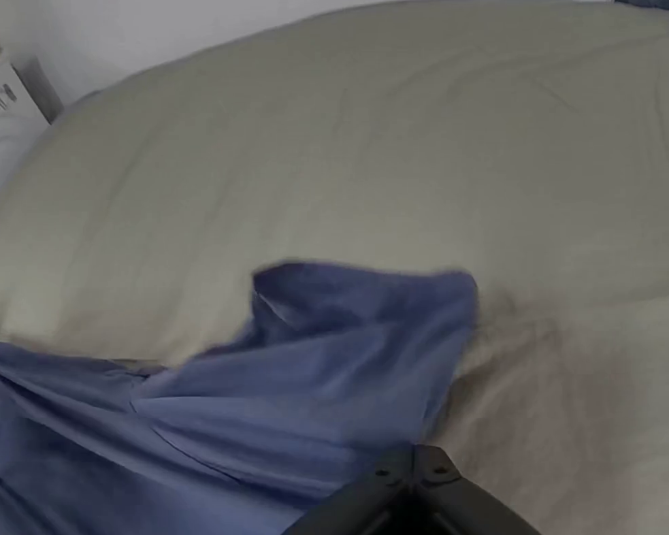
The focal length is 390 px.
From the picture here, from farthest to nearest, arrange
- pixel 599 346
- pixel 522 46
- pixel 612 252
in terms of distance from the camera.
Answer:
pixel 522 46, pixel 612 252, pixel 599 346

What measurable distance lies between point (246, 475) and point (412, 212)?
22.0cm

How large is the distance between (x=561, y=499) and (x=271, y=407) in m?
0.16

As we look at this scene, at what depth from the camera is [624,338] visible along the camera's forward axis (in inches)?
7.25

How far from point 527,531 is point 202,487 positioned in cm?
20.5

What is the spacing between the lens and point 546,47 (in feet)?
1.38

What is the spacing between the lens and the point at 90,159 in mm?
643

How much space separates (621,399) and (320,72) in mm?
541

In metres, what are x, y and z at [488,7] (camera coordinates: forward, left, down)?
(0.580, -0.261, -0.498)

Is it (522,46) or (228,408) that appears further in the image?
(522,46)

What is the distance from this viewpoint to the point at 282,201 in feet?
1.16

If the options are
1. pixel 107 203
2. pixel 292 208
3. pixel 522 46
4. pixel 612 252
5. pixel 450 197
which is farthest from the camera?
pixel 107 203

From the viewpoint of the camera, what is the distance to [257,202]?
0.37 meters

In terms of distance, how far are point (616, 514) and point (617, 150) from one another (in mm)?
296

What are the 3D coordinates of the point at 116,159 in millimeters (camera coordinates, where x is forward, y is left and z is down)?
(579, 373, -179)

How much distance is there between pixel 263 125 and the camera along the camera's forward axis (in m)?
0.46

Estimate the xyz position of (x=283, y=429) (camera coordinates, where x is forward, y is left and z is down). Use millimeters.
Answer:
(186, 29, 81)

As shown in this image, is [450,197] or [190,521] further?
[450,197]

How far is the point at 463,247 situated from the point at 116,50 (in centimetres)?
132.6

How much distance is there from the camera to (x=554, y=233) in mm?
244

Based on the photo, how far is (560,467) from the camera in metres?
0.16

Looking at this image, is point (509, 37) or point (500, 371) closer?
point (500, 371)

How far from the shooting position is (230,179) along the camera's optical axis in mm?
409
